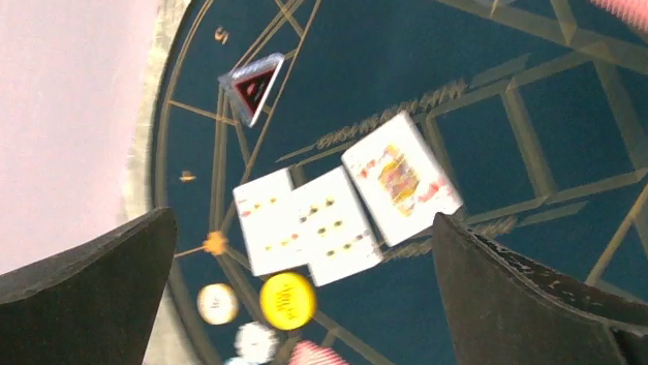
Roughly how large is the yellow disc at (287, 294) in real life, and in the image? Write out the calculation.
Real size ≈ 5.4 cm
Endpoints: (283, 271), (293, 330)
Size in pixels = √((293 − 283)² + (330 − 271)²) = 60 px
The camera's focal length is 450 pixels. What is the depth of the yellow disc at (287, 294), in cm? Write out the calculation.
Distance from the camera = focal length × real size ÷ size in pixels = 450 × 5.4 ÷ 60 = 40.5 cm
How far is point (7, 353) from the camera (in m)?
0.07
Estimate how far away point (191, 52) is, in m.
0.47
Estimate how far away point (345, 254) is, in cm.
38.8
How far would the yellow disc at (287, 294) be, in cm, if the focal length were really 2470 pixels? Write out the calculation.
Distance from the camera = focal length × real size ÷ size in pixels = 2470 × 5.4 ÷ 60 = 222.3 cm
